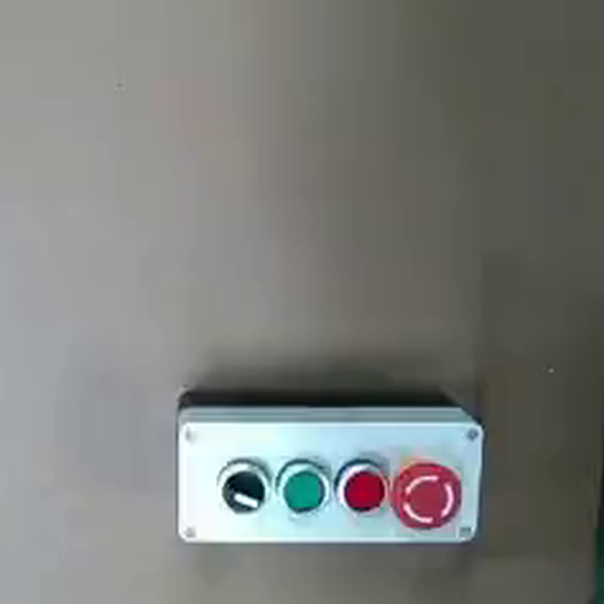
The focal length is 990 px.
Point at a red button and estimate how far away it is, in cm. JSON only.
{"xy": [429, 488], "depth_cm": 54.1}
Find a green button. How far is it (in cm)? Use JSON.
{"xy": [304, 488], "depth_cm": 54.9}
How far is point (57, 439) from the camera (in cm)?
62.5
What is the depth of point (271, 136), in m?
0.585
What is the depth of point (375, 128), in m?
0.584
